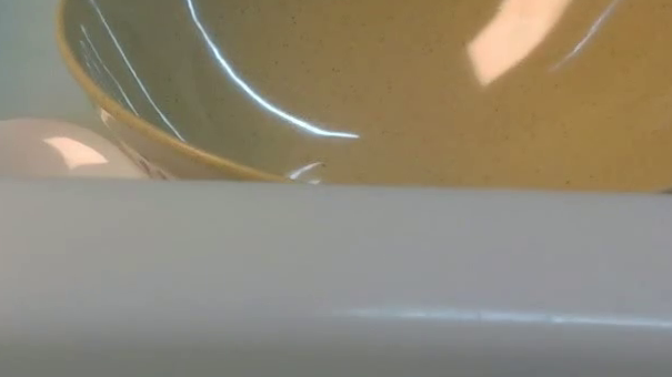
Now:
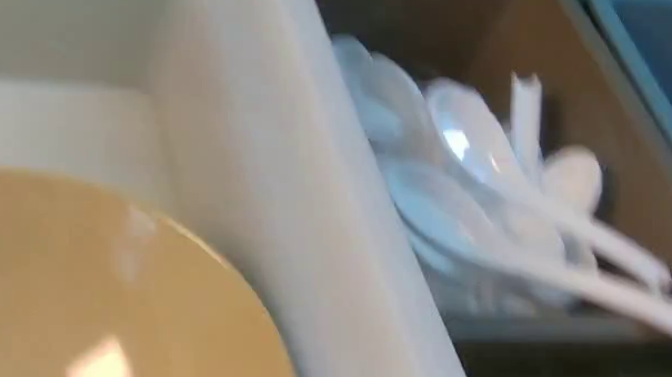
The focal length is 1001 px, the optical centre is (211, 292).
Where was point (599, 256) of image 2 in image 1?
out of view
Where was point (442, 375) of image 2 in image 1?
out of view
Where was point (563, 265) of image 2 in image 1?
out of view
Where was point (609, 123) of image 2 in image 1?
out of view
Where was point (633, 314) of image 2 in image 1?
out of view
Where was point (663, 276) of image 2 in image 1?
out of view
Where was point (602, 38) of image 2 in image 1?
out of view
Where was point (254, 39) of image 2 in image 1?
out of view
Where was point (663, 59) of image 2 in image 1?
out of view
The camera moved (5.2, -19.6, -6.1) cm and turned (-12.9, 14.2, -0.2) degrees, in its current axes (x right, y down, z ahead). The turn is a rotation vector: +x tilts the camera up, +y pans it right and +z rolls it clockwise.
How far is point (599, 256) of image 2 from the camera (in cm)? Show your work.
Same point in image 1: out of view, so can't triangulate
Depth by eye ≈ 52.4 cm
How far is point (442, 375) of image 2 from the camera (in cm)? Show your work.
Same point in image 1: out of view, so can't triangulate
Depth by eye ≈ 32.9 cm
